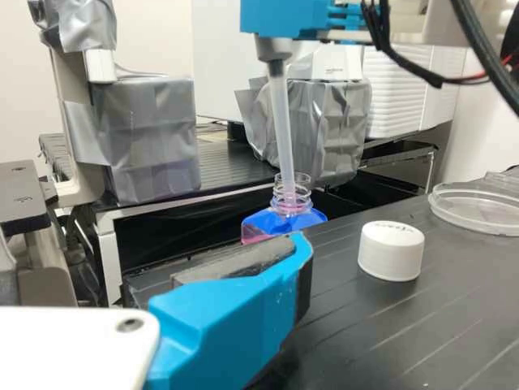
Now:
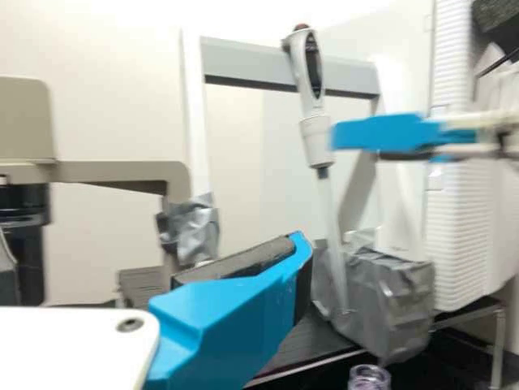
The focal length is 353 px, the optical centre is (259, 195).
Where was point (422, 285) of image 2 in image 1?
[356, 108]
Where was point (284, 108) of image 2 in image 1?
out of view
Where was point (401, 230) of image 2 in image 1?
[339, 47]
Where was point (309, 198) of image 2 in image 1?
[246, 36]
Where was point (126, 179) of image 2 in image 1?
out of view
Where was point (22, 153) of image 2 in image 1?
out of view
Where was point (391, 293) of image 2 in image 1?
[323, 113]
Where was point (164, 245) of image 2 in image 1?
[46, 36]
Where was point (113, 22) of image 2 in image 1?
out of view
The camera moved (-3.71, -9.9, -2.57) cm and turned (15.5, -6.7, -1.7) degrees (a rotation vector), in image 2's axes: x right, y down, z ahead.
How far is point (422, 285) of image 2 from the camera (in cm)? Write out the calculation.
Match in image 1: (356, 108)
Lens distortion: small
Without the rotation = (356, 108) rotated by (-15.5, 6.7, 1.7) degrees = (400, 207)
Shift in y = 207 − 285 = -78 px
Pixels from centre = 207 − 195 = 12 px
Depth = (focal length × move down − pixels from centre × move ahead) ÷ shift = (353 × (-9.9) − 12 × (-2.57)) ÷ (-78) = (-3494.7 − (-30.84)) ÷ (-78) = -3463.86 ÷ (-78) = 44.4 cm
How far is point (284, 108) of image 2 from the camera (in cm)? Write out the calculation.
Match in image 1: out of view, so can't triangulate
Estimated depth ≈ 68.8 cm
